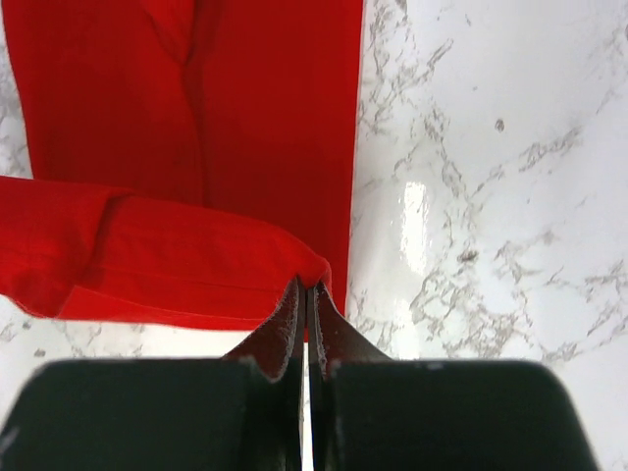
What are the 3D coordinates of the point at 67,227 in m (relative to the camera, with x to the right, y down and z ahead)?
(-0.117, -0.004, 0.182)

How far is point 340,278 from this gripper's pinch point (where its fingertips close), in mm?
111

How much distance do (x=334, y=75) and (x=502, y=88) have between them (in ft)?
0.327

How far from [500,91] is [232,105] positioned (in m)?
0.161

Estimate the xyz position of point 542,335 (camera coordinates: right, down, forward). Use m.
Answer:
(0.156, 0.067, 0.258)

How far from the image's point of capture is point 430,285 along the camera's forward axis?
25.8cm

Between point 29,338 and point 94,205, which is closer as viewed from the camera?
point 94,205

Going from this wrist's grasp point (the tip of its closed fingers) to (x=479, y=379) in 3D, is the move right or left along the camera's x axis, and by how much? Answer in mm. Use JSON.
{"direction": "right", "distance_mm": 16}

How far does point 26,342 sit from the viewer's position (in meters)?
0.308

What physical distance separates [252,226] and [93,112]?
0.156 m

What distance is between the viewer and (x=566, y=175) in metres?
0.231

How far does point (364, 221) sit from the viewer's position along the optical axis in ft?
0.828

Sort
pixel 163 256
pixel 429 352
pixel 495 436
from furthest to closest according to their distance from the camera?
pixel 429 352 > pixel 163 256 > pixel 495 436

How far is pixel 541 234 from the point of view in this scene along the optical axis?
242 mm

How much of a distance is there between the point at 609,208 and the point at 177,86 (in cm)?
27.8

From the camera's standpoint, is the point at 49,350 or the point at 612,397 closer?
the point at 612,397

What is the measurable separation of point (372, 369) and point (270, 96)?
221mm

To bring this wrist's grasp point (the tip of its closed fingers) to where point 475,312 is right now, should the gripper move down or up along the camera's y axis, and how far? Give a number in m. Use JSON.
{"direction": "down", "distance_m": 0.031}

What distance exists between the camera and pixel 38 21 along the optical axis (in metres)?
0.236

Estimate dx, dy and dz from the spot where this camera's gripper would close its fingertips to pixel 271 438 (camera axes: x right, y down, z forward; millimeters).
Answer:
(-4, 8, -95)

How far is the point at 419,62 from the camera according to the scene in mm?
226

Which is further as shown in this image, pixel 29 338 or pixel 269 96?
pixel 29 338

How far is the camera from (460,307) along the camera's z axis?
0.852 feet

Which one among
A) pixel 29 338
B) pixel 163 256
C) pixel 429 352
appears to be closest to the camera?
pixel 163 256

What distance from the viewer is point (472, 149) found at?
0.234 meters

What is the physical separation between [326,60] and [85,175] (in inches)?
6.93

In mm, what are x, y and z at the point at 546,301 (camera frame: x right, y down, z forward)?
(155, 43, 252)
